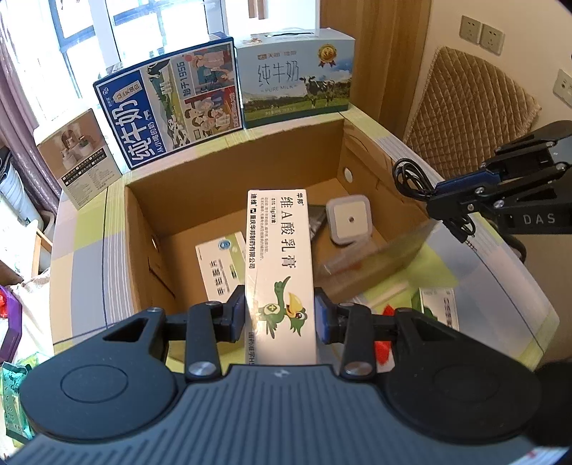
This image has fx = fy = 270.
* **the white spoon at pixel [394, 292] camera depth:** 13.1 inches
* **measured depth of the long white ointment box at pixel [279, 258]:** 5.5 inches
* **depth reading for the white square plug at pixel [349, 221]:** 14.4 inches
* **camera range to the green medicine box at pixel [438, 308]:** 11.2 inches
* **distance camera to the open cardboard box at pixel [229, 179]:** 14.4 inches
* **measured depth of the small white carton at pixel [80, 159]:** 15.4 inches
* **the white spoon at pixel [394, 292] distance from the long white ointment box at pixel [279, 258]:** 10.1 inches
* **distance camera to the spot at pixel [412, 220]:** 12.1 inches
